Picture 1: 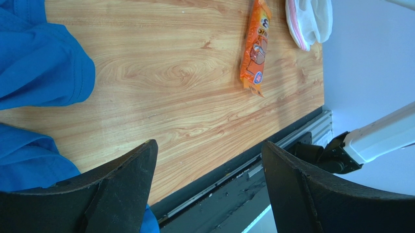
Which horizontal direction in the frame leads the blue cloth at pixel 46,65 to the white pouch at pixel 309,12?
right

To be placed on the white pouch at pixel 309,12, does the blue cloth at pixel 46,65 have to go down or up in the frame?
up

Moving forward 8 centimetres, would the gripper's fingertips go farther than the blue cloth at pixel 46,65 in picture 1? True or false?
True

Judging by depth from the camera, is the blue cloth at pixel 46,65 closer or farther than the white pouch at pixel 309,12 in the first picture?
closer

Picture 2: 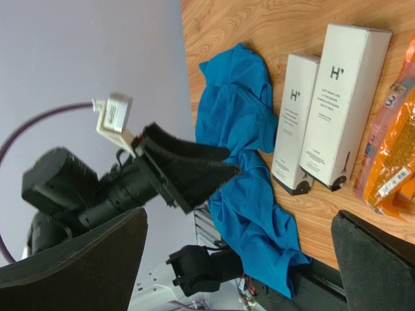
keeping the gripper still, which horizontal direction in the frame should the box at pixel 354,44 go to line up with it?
left

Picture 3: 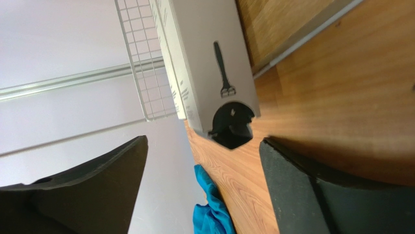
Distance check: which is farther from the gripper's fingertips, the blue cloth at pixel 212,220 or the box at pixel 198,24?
blue cloth

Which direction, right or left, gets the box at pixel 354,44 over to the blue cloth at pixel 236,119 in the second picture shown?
left

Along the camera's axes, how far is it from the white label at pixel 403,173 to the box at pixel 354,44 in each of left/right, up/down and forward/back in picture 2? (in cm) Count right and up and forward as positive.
(-3.5, 12.2, 1.9)

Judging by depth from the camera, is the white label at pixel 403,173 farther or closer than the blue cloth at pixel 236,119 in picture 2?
closer

